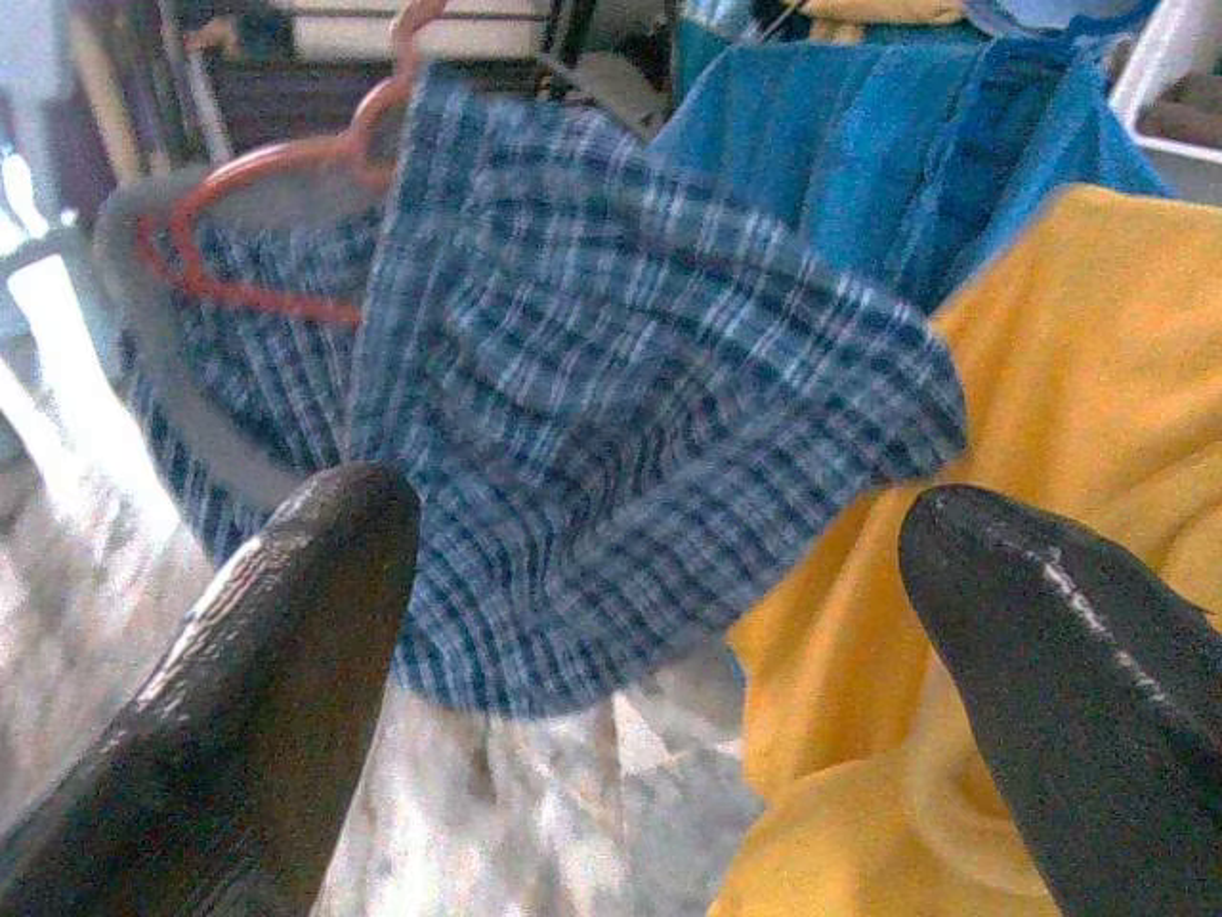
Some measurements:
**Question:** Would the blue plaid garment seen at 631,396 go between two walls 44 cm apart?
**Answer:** yes

